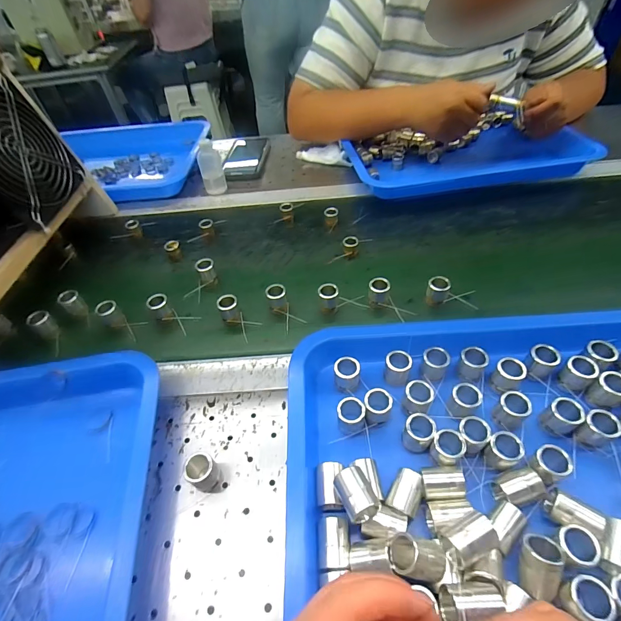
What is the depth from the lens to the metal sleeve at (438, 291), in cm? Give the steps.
Opposite edges: (437, 275), (437, 305)
Actual size across the line of sight ≈ 3.4 cm
Size in pixels = 305 - 275 = 30 px
Focal length ≈ 350 px
Depth = focal length * actual size / size in pixels = 350 * 3.4 / 30 = 39.7 cm
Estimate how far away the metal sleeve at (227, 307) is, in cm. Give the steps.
Opposite edges: (228, 294), (228, 325)
Actual size across the line of sight ≈ 3.6 cm
Size in pixels = 325 - 294 = 31 px
Depth = focal length * actual size / size in pixels = 350 * 3.6 / 31 = 40.6 cm
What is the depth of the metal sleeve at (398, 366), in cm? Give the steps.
Opposite edges: (398, 350), (398, 385)
Actual size across the line of sight ≈ 3.3 cm
Size in pixels = 385 - 350 = 35 px
Depth = focal length * actual size / size in pixels = 350 * 3.3 / 35 = 33.0 cm
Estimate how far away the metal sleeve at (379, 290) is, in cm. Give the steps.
Opposite edges: (379, 277), (379, 307)
Actual size across the line of sight ≈ 3.5 cm
Size in pixels = 307 - 277 = 30 px
Depth = focal length * actual size / size in pixels = 350 * 3.5 / 30 = 40.8 cm
